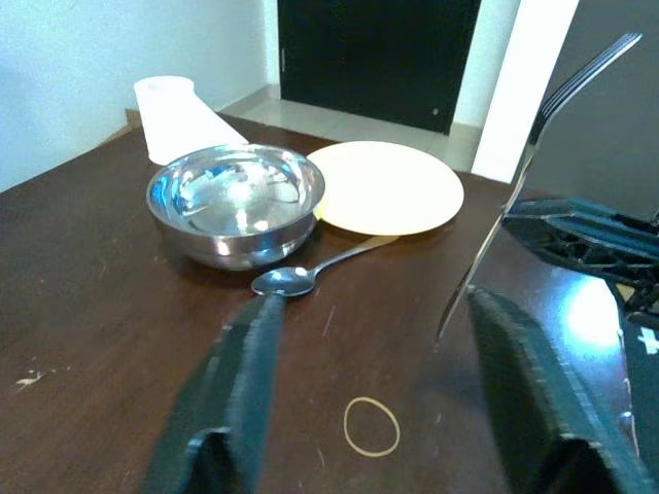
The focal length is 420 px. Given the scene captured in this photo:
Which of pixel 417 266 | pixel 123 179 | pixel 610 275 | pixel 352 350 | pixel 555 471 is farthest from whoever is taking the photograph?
pixel 123 179

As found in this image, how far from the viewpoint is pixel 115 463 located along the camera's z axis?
0.832 ft

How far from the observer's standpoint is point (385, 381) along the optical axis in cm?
30.8

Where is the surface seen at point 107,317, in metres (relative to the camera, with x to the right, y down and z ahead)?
(-0.183, 0.059, 0.341)

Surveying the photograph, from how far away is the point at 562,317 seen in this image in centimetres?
38.1

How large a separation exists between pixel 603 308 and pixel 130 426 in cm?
40.7

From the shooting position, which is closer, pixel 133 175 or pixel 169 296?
pixel 169 296

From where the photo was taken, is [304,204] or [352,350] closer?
[352,350]

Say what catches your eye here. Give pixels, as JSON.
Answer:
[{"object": "fork", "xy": [571, 87]}]

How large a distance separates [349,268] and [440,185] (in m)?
0.202

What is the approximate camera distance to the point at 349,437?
0.893ft

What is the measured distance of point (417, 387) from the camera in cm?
30.5

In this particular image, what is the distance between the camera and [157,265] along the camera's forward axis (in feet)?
1.284

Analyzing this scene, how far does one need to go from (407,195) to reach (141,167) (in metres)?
0.331

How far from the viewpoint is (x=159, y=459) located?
0.065 metres

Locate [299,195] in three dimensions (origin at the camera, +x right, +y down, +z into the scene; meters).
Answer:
(-0.034, -0.051, 0.427)

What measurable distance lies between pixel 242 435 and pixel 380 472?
224mm

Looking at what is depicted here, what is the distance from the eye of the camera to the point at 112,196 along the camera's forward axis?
476mm
